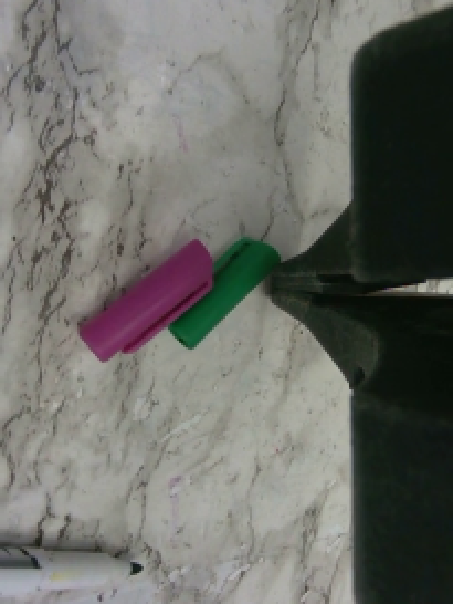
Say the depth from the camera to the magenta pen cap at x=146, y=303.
112 mm
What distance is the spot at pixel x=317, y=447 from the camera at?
185 mm
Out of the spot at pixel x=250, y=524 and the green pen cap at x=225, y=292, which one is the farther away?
the spot at pixel x=250, y=524
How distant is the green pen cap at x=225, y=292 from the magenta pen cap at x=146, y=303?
27 mm
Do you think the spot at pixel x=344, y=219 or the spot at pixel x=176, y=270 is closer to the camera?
the spot at pixel x=344, y=219
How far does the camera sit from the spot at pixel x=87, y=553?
124 mm
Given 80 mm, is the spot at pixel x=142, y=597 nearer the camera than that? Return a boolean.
false
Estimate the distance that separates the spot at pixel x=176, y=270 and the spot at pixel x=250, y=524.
113 mm
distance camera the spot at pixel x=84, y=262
108 mm
